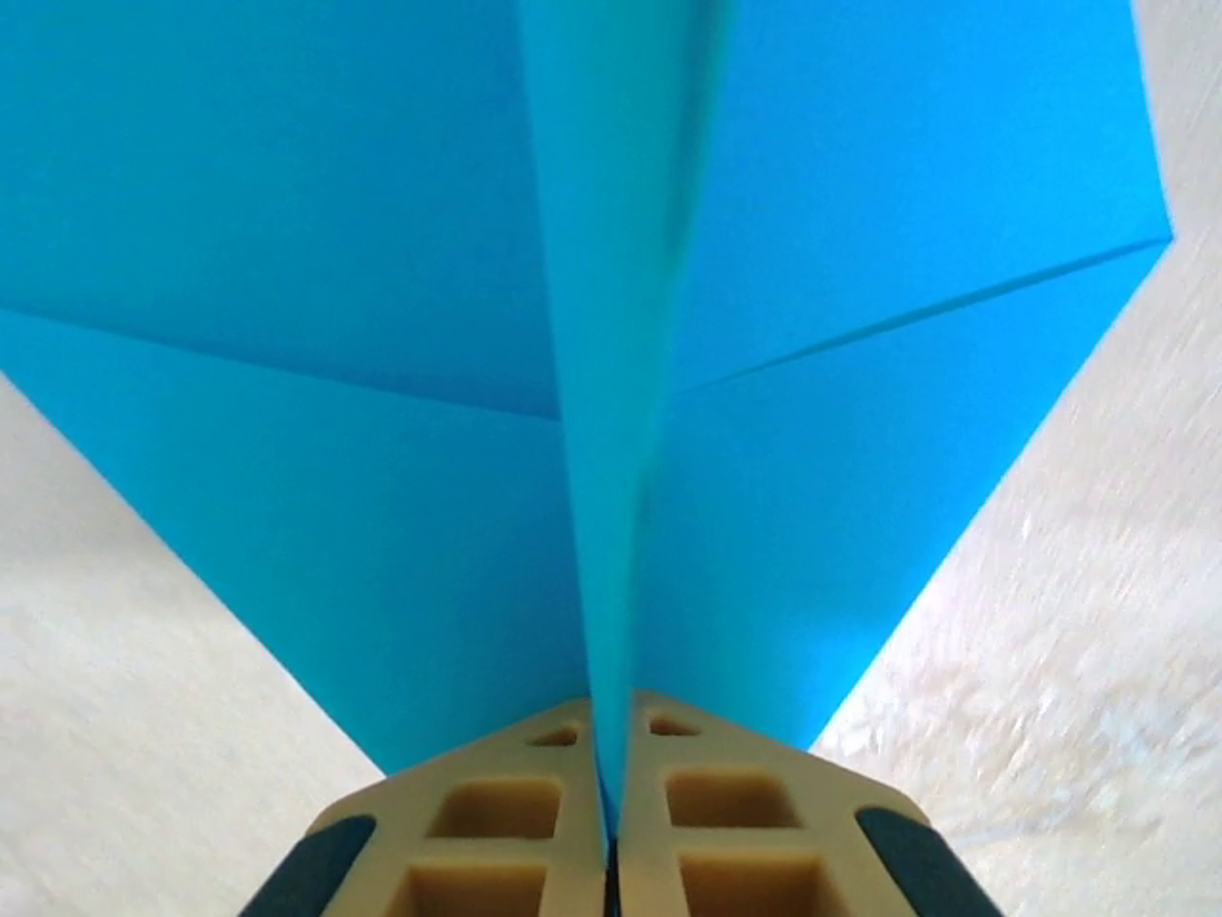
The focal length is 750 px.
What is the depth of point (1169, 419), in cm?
11.3
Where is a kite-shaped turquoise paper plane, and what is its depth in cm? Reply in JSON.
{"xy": [545, 352], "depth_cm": 9.3}
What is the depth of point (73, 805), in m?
0.117
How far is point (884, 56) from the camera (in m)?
0.089
